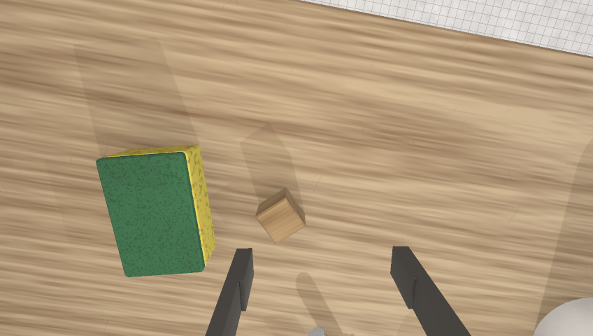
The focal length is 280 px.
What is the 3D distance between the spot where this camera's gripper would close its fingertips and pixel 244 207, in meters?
0.118

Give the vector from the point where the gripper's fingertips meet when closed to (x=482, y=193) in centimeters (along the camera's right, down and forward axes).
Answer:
(13.5, -1.8, 10.4)

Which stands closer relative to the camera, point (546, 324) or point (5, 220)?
point (5, 220)

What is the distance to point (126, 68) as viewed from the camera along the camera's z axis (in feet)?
0.641

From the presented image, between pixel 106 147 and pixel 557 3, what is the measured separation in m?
1.228

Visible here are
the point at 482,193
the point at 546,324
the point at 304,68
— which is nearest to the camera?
the point at 304,68

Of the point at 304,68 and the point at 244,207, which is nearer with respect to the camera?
the point at 304,68

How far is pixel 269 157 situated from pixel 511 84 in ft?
0.596

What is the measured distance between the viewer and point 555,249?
23.3 cm

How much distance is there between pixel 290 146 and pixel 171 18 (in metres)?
0.118

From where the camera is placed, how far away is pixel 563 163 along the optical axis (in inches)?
8.45

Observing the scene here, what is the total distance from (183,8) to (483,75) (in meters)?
0.212

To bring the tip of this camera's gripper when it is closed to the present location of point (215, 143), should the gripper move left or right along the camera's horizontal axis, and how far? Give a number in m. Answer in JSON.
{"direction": "left", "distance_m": 0.071}

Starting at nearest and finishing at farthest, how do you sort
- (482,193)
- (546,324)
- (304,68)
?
(304,68)
(482,193)
(546,324)

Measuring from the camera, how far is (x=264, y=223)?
0.197 meters

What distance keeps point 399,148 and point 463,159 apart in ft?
0.168

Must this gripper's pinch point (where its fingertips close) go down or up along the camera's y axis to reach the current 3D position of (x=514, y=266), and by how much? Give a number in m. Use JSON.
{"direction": "down", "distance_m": 0.045}

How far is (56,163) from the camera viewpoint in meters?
0.212

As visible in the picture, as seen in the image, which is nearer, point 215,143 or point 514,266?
point 215,143

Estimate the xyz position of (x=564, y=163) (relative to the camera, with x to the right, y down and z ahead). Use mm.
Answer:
(206, -3, 215)

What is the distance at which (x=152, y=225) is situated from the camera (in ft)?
0.612

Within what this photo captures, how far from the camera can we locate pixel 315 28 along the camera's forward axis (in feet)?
0.623

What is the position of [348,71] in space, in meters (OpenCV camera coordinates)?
(0.036, -0.068, 0.197)

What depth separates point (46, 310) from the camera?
24.4 centimetres

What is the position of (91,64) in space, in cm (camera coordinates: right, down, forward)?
(-14.3, -7.2, 19.5)

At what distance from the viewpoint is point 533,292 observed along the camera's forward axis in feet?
0.798

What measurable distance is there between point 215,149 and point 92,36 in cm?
11.0
